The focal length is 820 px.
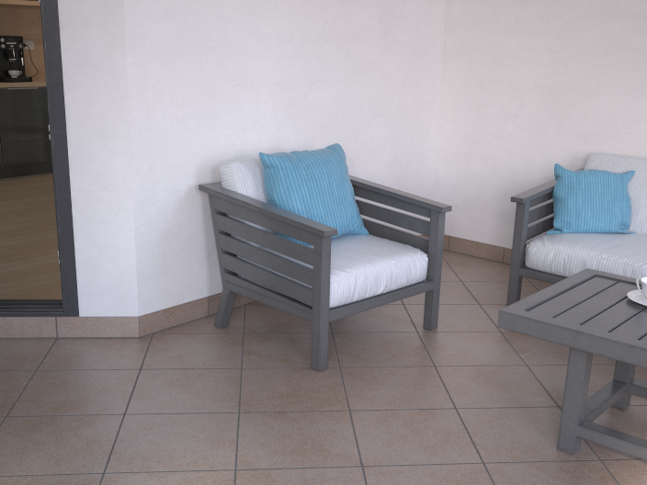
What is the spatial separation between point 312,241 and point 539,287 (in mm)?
1807

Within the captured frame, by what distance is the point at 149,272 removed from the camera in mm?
3597

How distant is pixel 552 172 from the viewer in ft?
15.2

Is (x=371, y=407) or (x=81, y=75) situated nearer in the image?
(x=371, y=407)

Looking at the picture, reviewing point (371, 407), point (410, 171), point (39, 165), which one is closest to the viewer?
point (371, 407)

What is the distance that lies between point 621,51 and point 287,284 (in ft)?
7.49

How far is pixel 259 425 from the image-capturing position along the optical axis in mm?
2834

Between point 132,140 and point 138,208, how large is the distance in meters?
0.29

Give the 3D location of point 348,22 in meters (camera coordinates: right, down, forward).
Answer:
(0.13, -1.14, 4.29)

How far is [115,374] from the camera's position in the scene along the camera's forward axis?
3237 millimetres

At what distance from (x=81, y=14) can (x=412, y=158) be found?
2267 mm

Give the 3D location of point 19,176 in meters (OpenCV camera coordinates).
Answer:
(-2.79, -0.60, 7.74)

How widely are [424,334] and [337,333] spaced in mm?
400

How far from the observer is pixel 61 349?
3472 millimetres

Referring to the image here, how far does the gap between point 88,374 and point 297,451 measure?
102cm

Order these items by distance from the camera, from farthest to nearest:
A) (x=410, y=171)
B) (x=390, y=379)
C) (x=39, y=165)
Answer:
(x=39, y=165) → (x=410, y=171) → (x=390, y=379)

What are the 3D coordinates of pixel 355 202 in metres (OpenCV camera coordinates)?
(0.15, -0.18, 3.78)

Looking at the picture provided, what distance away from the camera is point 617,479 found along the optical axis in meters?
2.51

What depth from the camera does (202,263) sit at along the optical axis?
382 centimetres

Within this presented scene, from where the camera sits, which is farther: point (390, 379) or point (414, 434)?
point (390, 379)

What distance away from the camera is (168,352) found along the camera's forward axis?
11.4 ft

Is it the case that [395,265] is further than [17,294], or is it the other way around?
[17,294]

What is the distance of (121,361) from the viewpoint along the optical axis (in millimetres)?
3361
